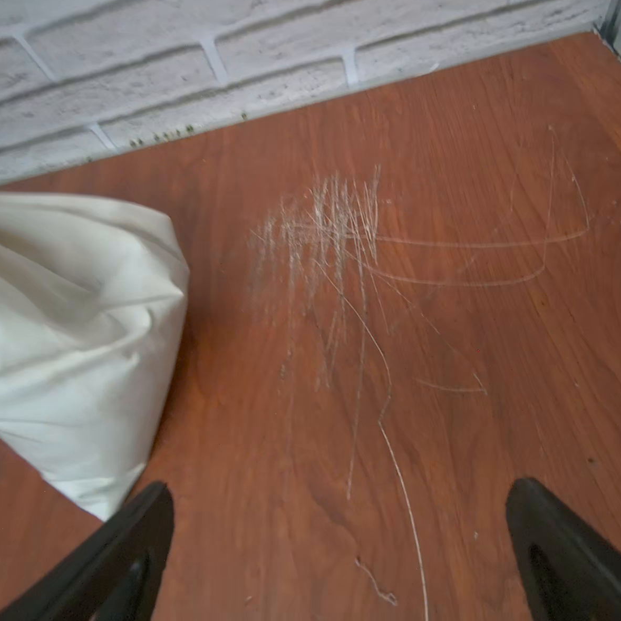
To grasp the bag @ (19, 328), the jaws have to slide left.
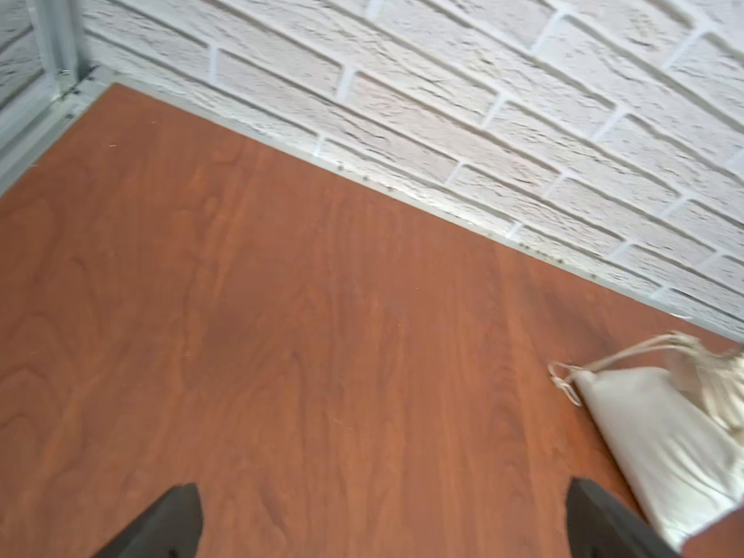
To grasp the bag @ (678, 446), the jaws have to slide right.
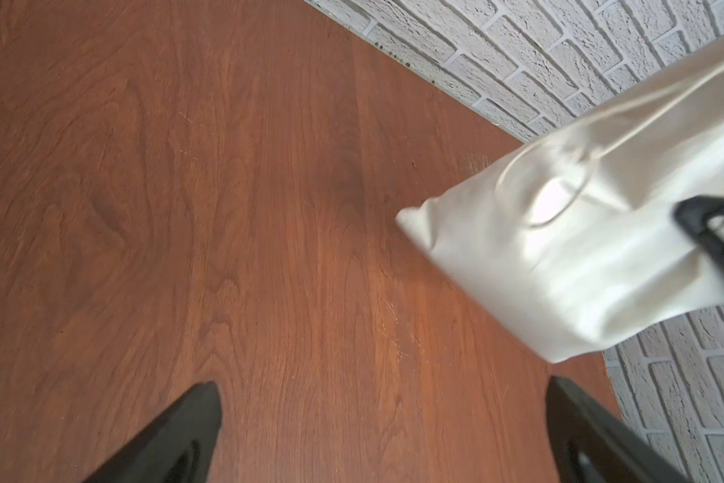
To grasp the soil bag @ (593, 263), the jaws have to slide right.
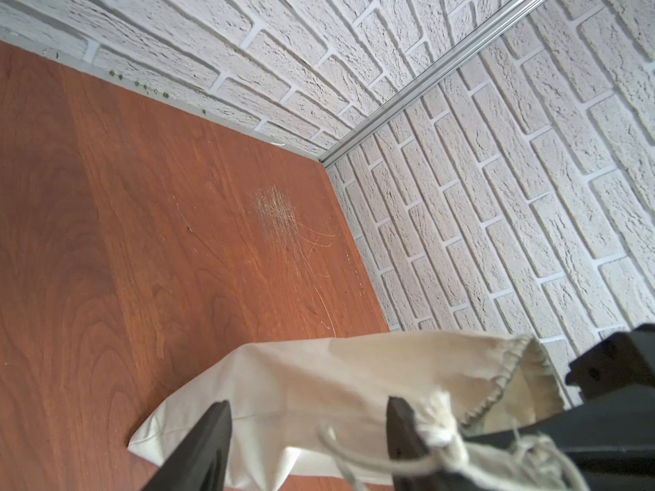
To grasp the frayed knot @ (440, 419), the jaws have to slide right.
